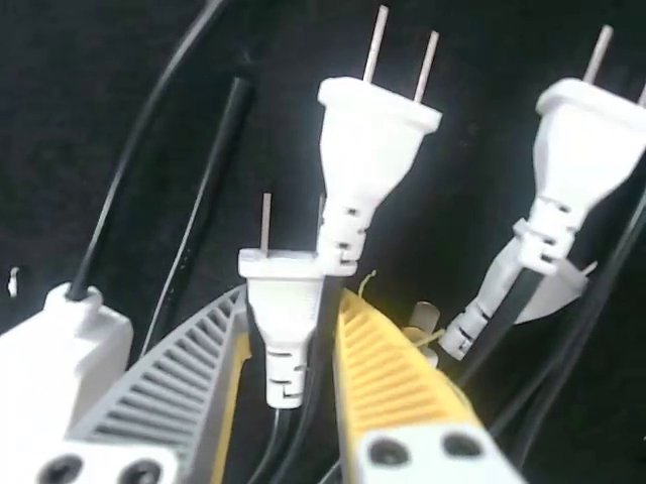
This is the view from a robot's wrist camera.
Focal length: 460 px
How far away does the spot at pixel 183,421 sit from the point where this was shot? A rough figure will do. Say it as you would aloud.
eight centimetres
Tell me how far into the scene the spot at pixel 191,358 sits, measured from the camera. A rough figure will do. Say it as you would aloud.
nine centimetres
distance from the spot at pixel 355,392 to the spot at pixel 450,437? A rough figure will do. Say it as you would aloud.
two centimetres
